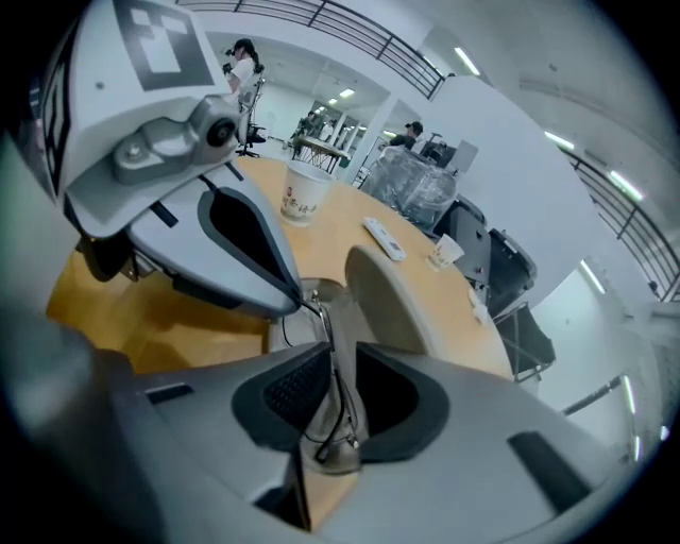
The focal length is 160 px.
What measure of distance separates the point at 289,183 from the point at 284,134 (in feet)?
15.817

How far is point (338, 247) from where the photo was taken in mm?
273

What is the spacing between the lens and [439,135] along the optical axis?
2069mm

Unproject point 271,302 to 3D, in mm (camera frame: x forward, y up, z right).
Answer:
(91, -22, -42)

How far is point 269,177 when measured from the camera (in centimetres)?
34.7

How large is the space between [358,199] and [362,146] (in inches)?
156.58

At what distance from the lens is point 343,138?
13.068ft

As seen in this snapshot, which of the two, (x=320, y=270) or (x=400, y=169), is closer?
(x=320, y=270)

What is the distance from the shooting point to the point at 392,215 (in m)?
0.591

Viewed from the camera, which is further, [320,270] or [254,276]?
[320,270]

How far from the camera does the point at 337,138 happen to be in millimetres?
3997

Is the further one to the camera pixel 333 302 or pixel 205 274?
pixel 333 302

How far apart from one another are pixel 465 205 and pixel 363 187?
1024mm

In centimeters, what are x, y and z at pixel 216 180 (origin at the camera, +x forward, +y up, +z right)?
(7.5, 5.2, -7.6)

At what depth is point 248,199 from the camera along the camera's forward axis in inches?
3.80

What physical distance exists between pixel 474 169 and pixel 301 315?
9.159ft

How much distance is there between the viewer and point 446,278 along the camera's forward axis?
41.3 cm

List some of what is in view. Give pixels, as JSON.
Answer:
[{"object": "thin wire glasses", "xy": [333, 439]}]
